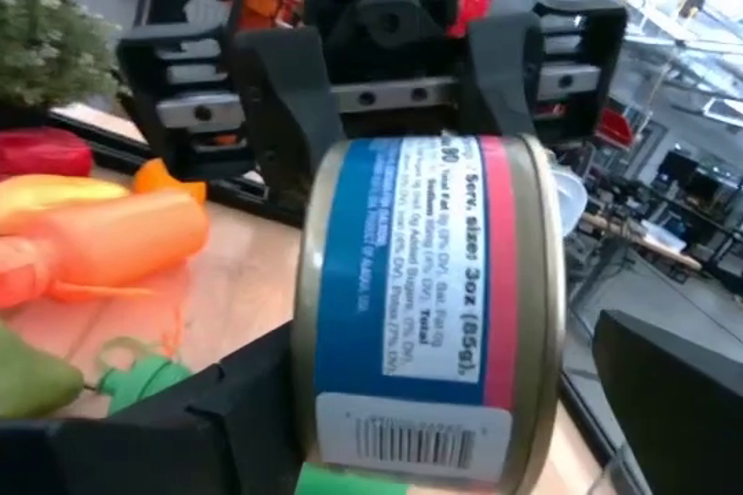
- Would telling the robot to swing its gripper rightward in the camera frame send it toward it or away from it, with respect to the pear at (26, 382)?
- away from it
- A puck slides from the pear horizontally toward the left border of the image. Will it go over the image's central vertical line?
- no
